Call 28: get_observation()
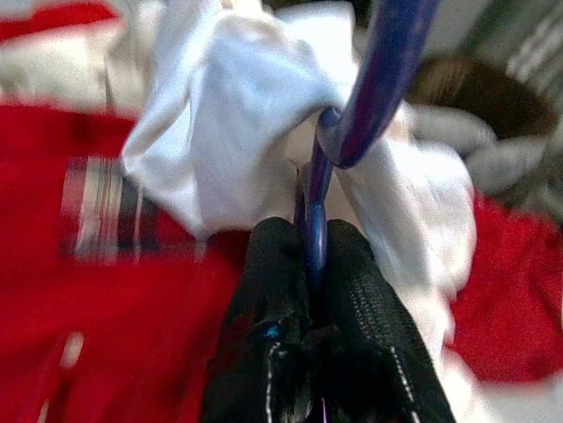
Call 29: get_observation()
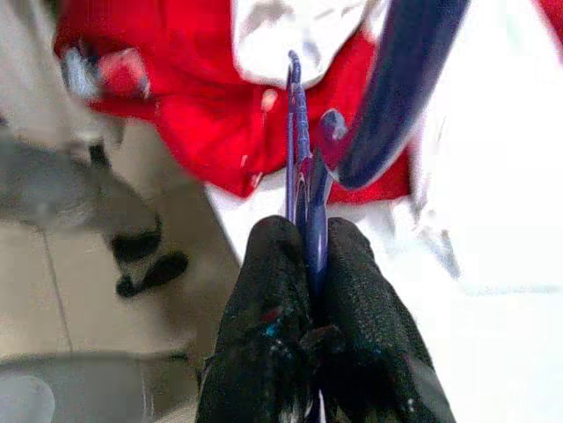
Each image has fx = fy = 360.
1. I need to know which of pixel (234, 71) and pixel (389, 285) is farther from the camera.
Of the two, pixel (234, 71) and pixel (389, 285), the farther is pixel (234, 71).
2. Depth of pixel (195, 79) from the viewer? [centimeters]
Measured from the camera, pixel (195, 79) is 26.9 cm away.
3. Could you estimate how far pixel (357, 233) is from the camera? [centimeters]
The range from the camera to pixel (357, 233) is 8.4 cm.
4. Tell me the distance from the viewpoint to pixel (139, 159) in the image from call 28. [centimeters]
Pixel (139, 159) in the image from call 28 is at a depth of 19.8 cm.
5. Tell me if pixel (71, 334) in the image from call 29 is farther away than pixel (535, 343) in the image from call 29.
yes
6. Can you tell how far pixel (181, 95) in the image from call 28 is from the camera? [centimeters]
From where the picture was taken, pixel (181, 95) in the image from call 28 is about 16.7 cm away.
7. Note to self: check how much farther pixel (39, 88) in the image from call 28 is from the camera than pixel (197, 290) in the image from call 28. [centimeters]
The extra depth of pixel (39, 88) in the image from call 28 over pixel (197, 290) in the image from call 28 is 5.2 cm.
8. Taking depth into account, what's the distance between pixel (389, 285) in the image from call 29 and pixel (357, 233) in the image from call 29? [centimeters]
The vector from pixel (389, 285) in the image from call 29 to pixel (357, 233) in the image from call 29 has a length of 1.8 cm.
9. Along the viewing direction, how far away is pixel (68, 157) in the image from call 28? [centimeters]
The distance from the camera to pixel (68, 157) in the image from call 28 is 22.9 cm.
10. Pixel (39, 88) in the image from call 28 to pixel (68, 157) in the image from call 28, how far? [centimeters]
The distance separating pixel (39, 88) in the image from call 28 and pixel (68, 157) in the image from call 28 is roughly 6.2 cm.
